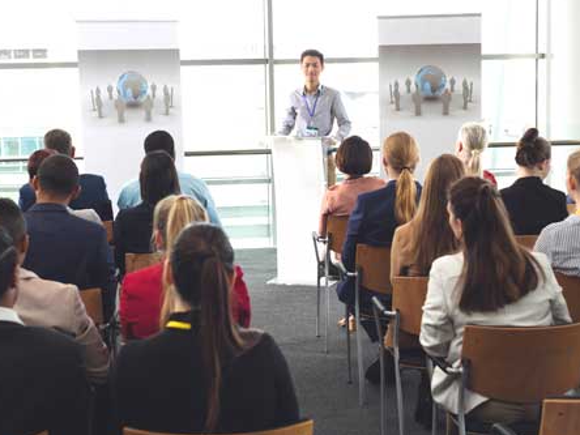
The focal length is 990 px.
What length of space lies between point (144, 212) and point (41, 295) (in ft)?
5.70

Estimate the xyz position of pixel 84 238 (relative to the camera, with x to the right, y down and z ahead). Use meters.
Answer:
(-0.88, 0.09, 4.20)

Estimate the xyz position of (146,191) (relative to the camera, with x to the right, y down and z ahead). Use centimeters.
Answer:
(-72, -13, 492)

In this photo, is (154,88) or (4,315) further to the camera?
(154,88)

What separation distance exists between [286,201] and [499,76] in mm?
4034

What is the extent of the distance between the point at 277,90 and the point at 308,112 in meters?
2.12

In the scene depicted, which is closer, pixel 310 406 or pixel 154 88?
pixel 310 406

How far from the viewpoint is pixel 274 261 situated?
29.9 feet

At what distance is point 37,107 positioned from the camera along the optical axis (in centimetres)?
1020

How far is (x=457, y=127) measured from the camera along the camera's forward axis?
8535 millimetres

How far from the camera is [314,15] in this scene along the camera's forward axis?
402 inches

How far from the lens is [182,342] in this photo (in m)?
2.59

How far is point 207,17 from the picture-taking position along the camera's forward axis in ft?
33.2

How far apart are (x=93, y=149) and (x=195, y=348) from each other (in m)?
6.06

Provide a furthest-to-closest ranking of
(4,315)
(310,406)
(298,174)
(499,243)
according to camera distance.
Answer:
(298,174), (310,406), (499,243), (4,315)

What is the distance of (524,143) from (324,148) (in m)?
2.63

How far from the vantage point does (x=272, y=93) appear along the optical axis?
33.7 ft

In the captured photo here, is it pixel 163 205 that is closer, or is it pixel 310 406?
pixel 163 205

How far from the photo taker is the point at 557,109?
33.6ft

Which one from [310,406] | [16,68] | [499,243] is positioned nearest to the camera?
[499,243]

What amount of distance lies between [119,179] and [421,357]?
4.73 m

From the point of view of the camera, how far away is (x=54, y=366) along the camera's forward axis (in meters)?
2.58

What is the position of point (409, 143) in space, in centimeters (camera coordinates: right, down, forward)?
(65, -40, 536)
